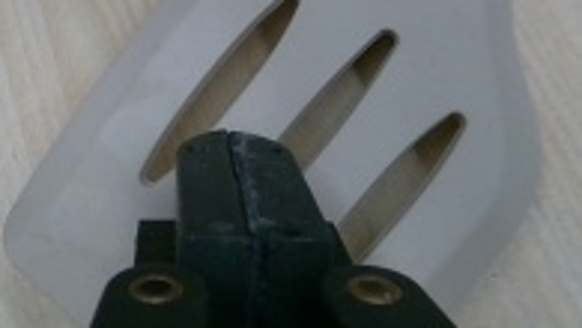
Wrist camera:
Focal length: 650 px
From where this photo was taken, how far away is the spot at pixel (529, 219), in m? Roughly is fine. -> Roughly 0.14 m from the viewpoint.
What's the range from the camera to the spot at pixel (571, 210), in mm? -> About 138 mm.
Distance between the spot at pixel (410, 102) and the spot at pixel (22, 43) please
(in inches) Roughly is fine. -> Estimated: 3 in.
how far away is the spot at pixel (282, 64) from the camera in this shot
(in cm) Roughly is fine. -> Approximately 12 cm.
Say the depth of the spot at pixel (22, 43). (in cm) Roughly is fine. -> Approximately 14 cm.
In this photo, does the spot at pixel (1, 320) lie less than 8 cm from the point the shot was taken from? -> no
